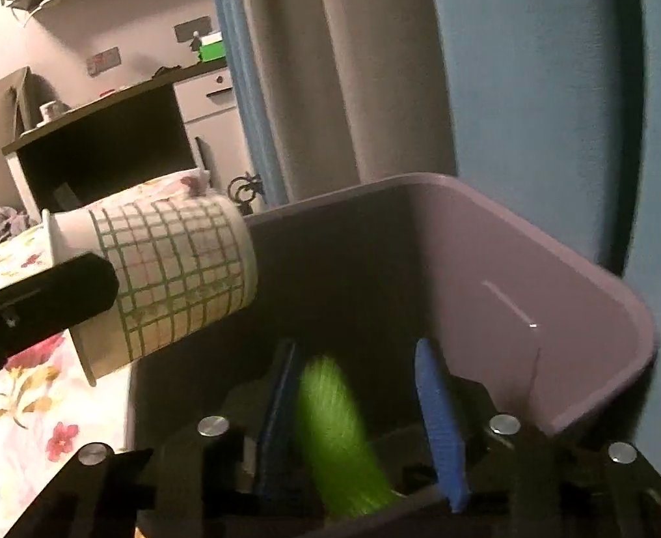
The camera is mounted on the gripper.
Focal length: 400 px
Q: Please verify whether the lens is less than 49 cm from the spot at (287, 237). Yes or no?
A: Yes.
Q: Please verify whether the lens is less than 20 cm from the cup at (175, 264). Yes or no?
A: Yes.
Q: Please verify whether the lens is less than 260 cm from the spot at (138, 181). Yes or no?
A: Yes.
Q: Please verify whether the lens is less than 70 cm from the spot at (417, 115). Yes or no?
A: Yes.
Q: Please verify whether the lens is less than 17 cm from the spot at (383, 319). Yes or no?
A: No.
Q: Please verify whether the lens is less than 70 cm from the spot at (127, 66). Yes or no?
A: No.
